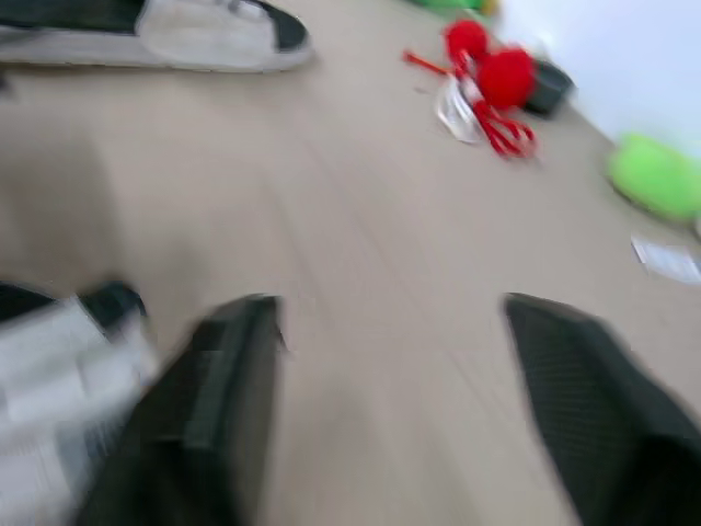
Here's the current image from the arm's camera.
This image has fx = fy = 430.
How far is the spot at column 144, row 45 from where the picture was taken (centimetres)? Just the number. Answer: 33.4
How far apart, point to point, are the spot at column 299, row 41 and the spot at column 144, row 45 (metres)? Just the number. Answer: 0.145
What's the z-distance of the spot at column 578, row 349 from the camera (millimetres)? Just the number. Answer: 72
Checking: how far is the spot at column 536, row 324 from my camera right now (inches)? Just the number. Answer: 3.5
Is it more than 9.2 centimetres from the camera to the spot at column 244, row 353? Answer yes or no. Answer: no
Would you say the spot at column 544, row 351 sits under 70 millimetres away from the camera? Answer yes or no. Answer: no
